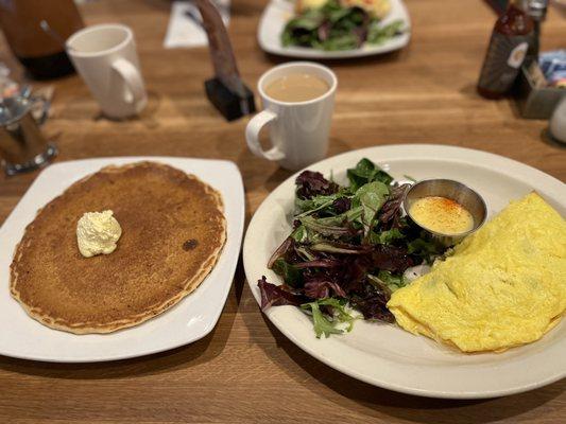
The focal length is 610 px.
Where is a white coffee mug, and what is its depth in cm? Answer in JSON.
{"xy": [294, 120], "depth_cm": 54.7}
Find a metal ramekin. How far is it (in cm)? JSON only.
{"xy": [451, 194], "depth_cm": 51.4}
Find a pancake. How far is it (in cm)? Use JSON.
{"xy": [140, 253], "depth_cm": 50.4}
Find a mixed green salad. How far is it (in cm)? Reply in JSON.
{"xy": [347, 248], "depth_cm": 46.6}
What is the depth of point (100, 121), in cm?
70.2
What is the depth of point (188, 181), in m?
0.56
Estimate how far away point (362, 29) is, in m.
0.73
